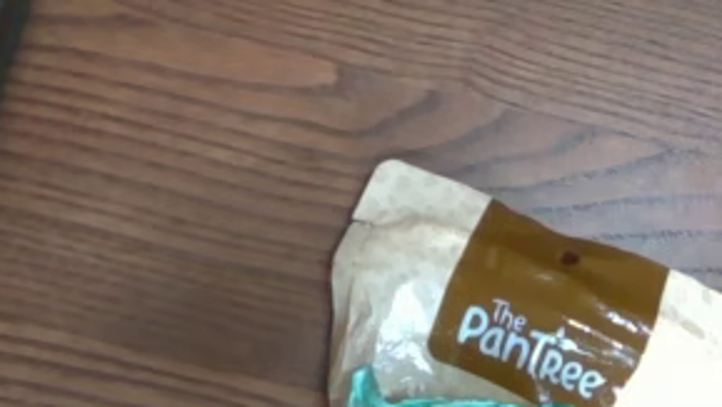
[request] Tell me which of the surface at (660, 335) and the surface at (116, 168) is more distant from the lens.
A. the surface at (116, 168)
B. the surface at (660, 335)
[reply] A
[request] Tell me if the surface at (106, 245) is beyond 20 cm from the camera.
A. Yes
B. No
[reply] A
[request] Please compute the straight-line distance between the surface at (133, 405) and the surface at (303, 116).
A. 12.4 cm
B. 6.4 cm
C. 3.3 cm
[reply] A
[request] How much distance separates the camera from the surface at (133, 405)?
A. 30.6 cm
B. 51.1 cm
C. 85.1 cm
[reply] A
